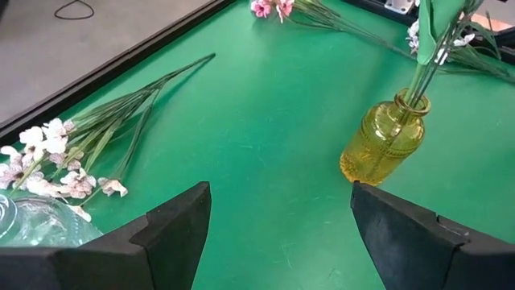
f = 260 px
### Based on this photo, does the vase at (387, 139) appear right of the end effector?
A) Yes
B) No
A

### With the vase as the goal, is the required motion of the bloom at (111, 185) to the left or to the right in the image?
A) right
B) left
A

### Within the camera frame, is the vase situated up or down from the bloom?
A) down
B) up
B

